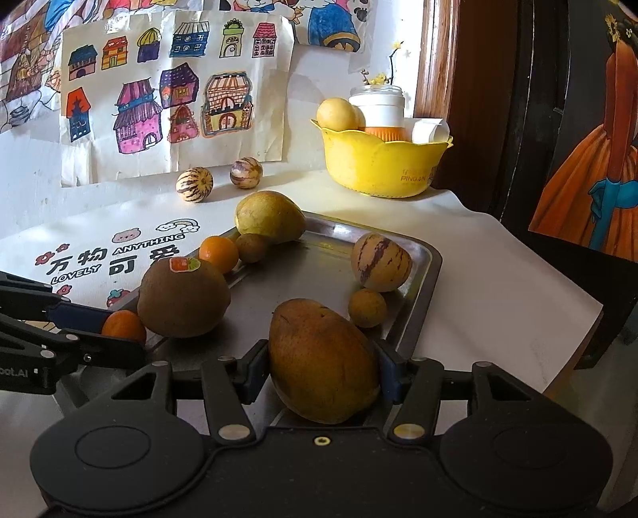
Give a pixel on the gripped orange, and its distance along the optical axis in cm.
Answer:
(125, 326), 16.0 cm

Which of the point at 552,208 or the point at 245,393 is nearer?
the point at 245,393

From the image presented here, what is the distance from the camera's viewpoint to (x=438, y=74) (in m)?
0.388

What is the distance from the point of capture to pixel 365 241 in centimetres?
22.6

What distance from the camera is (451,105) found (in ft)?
1.348

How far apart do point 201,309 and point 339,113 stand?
31.1 centimetres

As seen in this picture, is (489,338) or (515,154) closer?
(489,338)

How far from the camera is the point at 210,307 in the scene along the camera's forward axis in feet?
0.595

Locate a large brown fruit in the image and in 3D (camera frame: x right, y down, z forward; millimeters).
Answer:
(184,297), at (-85, 13, 168)

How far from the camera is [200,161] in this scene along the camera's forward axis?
16.33 inches

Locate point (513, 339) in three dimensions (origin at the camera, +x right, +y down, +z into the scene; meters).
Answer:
(0.157, 0.052, 0.205)

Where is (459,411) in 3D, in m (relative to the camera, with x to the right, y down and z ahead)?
(0.078, 0.078, 0.145)

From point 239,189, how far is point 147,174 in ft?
0.494

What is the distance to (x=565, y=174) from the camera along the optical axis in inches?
20.24

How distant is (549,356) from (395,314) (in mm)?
142

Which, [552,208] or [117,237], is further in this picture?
[552,208]

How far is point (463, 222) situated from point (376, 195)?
13.2 cm

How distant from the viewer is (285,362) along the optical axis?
11.6 centimetres

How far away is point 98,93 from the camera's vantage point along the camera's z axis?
0.901 feet
